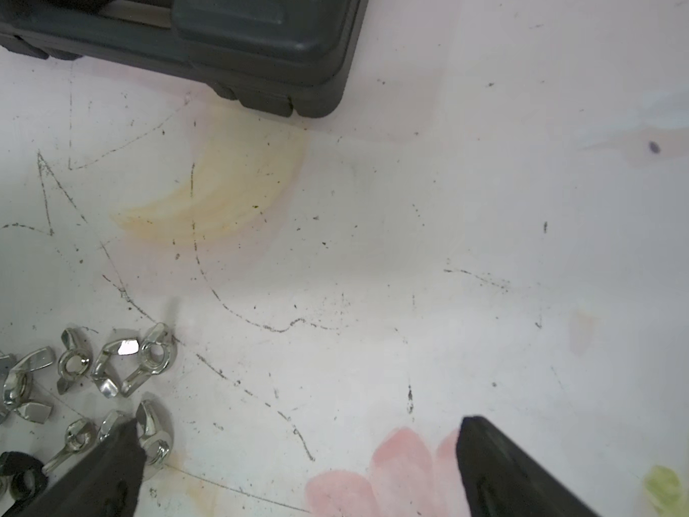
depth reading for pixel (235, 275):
18 cm
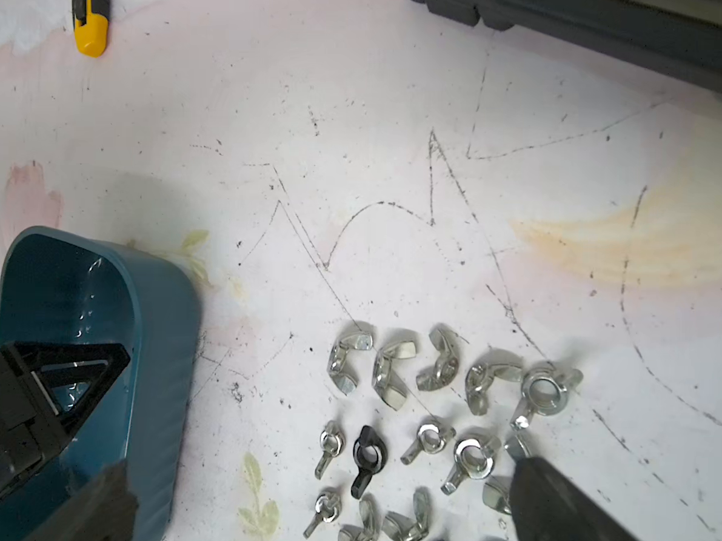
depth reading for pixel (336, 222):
26 cm
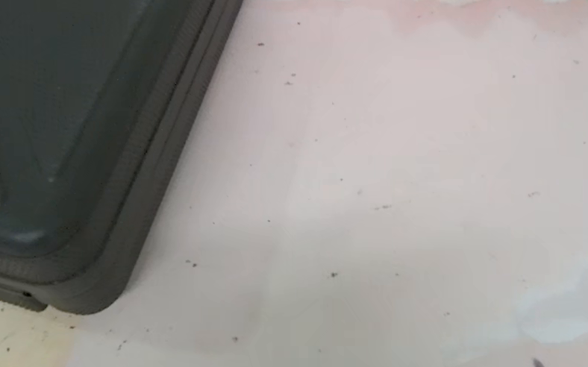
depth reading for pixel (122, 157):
15 cm
